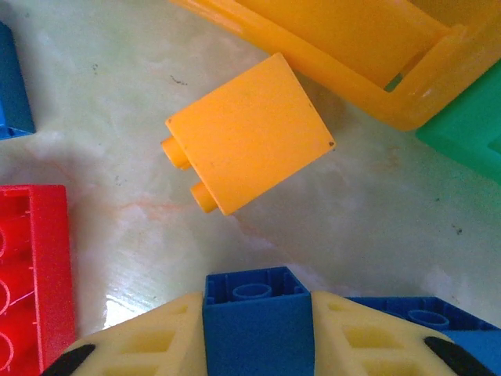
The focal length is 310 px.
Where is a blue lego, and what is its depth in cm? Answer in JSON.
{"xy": [257, 329], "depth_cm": 8.4}
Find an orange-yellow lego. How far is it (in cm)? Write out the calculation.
Pixel: (250, 133)
Edges: (194, 169), (308, 98)
Size in the image = √((308 - 194)² + (169 - 98)²) = 134 px
True size ≈ 3.8 cm
Depth = focal length · true size / size in the image = 310 · 3.8 / 134 = 8.8 cm
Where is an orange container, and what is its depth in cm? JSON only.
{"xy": [344, 48], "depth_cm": 8.3}
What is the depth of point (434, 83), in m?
0.081
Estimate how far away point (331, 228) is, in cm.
12.1
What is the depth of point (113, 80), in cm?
11.1
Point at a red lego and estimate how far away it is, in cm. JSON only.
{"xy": [35, 266], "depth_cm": 8.7}
